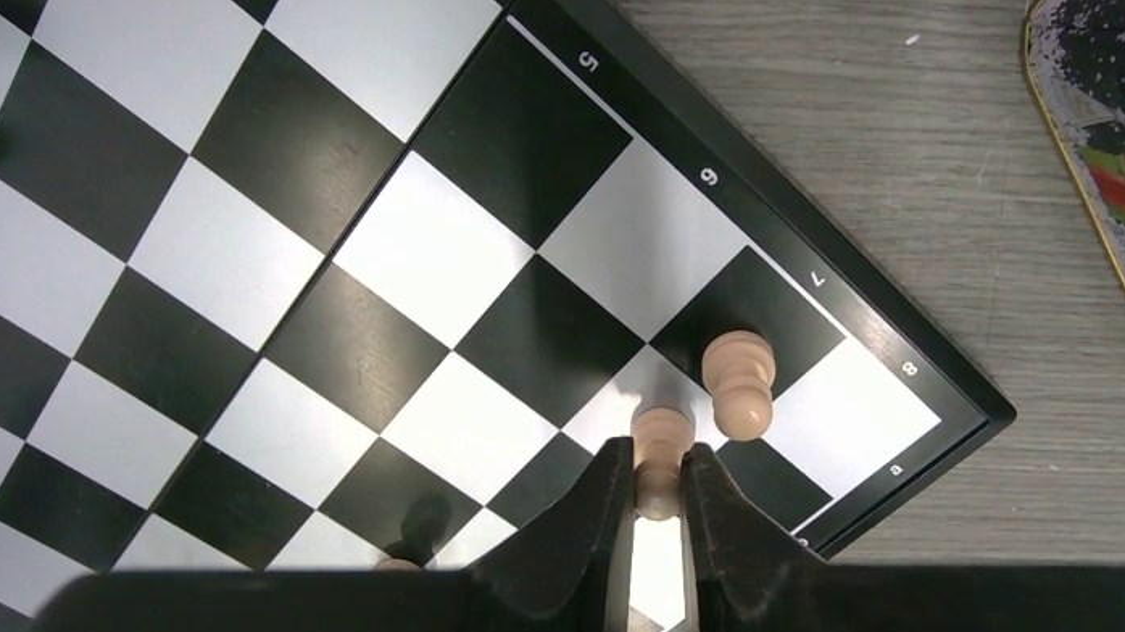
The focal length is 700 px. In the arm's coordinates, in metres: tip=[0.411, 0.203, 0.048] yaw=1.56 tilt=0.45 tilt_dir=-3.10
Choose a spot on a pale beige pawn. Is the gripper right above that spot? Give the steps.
Pale beige pawn: pixel (735, 363)
Where the gripper would land: (656, 421)
Error right in the image ≈ 0.017 m
Error up in the image ≈ 0.018 m
Image right, in the arm's axes = (cos(yaw), sin(yaw)) = (cos(1.56), sin(1.56)) = (0.011, 1.000)
Image up, in the arm's axes = (-sin(yaw), cos(yaw)) = (-1.000, 0.011)
Move = error right · image right + error up · image up = 0.017 · (0.011, 1.000) + 0.018 · (-1.000, 0.011) = (-0.018, 0.017) m
New position = tip + move = (0.411, 0.203) + (-0.018, 0.017) = (0.393, 0.220) m
Distance to move = √((-0.018)² + 0.017²) = 0.025 m
Lined up (within 0.02 m)? 0.025 ≥ 0.02, so no
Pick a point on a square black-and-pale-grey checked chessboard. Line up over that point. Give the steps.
Square black-and-pale-grey checked chessboard: pixel (394, 226)
Where the gripper would land: (656, 421)
Error right in the image ≈ -0.054 m
Error up in the image ≈ 0.045 m
Image right, in the arm's axes = (cos(yaw), sin(yaw)) = (cos(1.56), sin(1.56)) = (0.011, 1.000)
Image up, in the arm's axes = (-sin(yaw), cos(yaw)) = (-1.000, 0.011)
Move = error right · image right + error up · image up = -0.054 · (0.011, 1.000) + 0.045 · (-1.000, 0.011) = (-0.046, -0.054) m
New position = tip + move = (0.411, 0.203) + (-0.046, -0.054) = (0.365, 0.149) m
Distance to move = √((-0.046)² + (-0.054)²) = 0.071 m
Lined up to begin with (within 0.02 m)? 0.071 ≥ 0.02, so no
